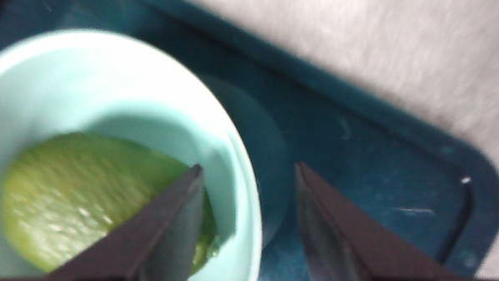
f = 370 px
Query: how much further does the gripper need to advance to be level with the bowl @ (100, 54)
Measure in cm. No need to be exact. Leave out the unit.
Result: 2
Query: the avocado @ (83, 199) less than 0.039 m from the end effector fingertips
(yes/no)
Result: no
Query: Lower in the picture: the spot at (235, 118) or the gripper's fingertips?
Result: the gripper's fingertips
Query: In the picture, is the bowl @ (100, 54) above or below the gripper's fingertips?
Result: above
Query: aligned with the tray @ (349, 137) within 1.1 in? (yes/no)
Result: no
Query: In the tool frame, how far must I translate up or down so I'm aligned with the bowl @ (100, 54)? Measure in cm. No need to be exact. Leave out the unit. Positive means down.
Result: -4
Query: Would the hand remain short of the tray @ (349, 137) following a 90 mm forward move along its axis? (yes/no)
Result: no
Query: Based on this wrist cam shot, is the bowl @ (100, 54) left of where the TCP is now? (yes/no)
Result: yes
